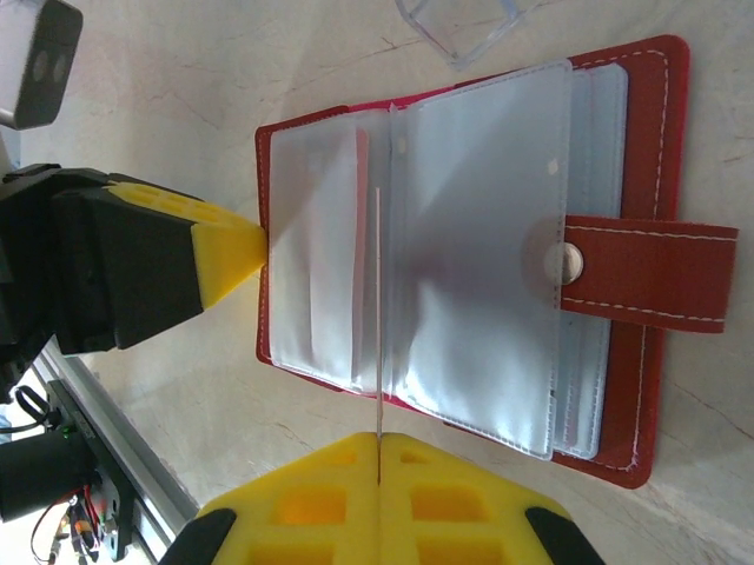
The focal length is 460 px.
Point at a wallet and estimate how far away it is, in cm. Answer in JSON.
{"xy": [480, 247], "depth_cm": 12.5}
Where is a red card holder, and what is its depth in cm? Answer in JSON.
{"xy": [657, 273], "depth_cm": 9.8}
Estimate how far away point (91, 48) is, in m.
0.345
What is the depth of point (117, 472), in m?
0.361
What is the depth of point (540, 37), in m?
0.122
